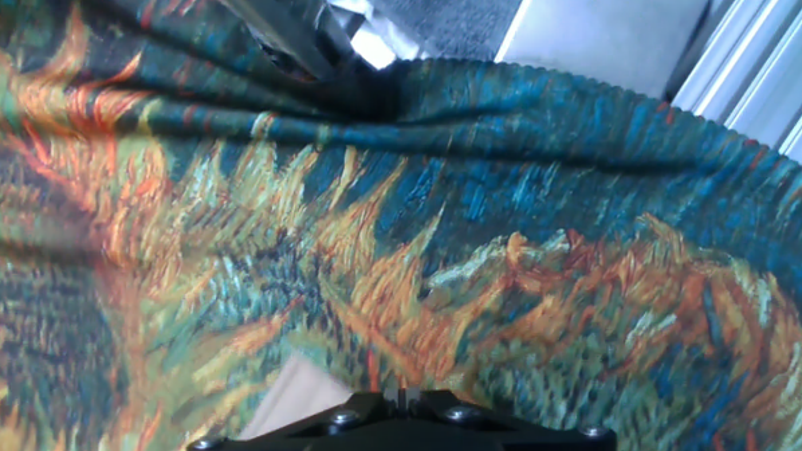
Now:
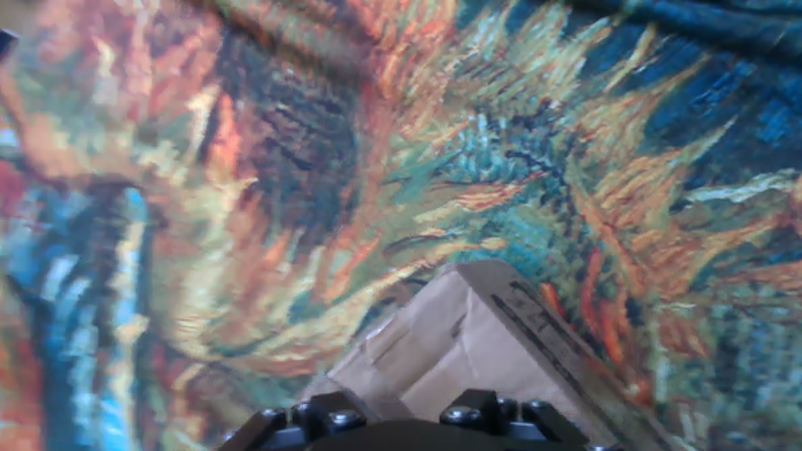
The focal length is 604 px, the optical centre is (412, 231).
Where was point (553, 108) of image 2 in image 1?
[290, 234]
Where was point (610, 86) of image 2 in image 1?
[334, 203]
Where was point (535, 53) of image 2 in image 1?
[257, 188]
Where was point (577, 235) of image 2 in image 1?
[349, 345]
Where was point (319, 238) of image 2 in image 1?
[98, 428]
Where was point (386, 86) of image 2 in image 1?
[118, 256]
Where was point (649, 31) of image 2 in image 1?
[350, 149]
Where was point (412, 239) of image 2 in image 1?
[196, 398]
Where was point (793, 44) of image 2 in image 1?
[462, 145]
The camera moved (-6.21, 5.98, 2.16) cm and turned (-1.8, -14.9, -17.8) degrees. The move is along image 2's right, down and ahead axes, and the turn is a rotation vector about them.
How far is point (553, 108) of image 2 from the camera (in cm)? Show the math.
Same point in image 1: (290, 234)
Lens distortion: small
Corrected for the turn = (290, 234) rotated by (1.8, 14.9, 17.8) degrees = (454, 203)
Parallax in x = 454 - 553 = -99 px
Pixels from centre = 454 - 412 = 42 px
Depth = (focal length · move right - pixels from centre · move ahead) / parallax = (604 · (-6.21) - 42 · 2.16) / (-99) = (-3750.84 - 90.72) / (-99) = -3841.56 / (-99) = 38.8 cm
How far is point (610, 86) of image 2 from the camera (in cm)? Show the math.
Same point in image 1: (334, 203)
Lens distortion: small
Corrected for the turn = (334, 203) rotated by (1.8, 14.9, 17.8) degrees = (505, 186)
Parallax in x = 505 - 610 = -105 px
Pixels from centre = 505 - 412 = 93 px
Depth = (focal length · move right - pixels from centre · move ahead) / parallax = (604 · (-6.21) - 93 · 2.16) / (-105) = (-3750.84 - 200.88) / (-105) = -3951.72 / (-105) = 37.6 cm
